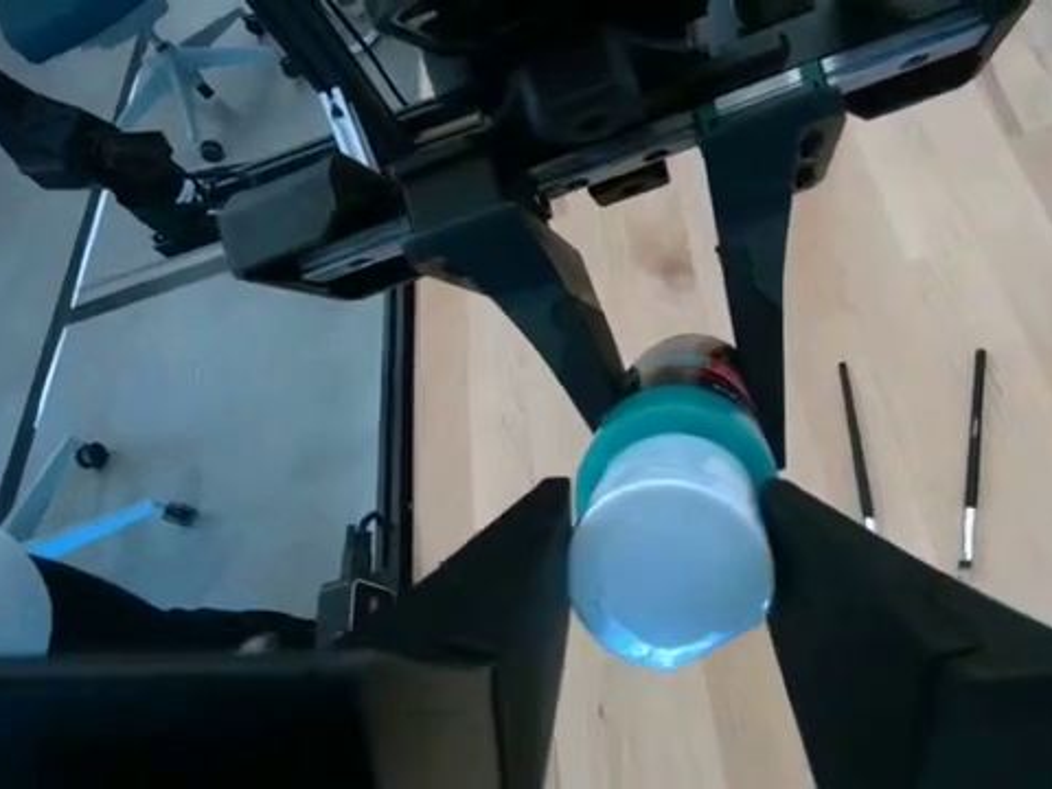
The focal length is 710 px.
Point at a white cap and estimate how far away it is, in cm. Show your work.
Pixel: (667, 555)
Endpoints: (637, 443), (691, 659)
Size in the image = √((691 - 637)² + (659 - 443)²) = 223 px
Real size ≈ 3.1 cm
Depth = focal length × real size / size in the image = 710 × 3.1 / 223 = 9.9 cm
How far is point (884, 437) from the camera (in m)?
0.44
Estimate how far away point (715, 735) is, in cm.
39.2
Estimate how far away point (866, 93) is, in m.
0.18
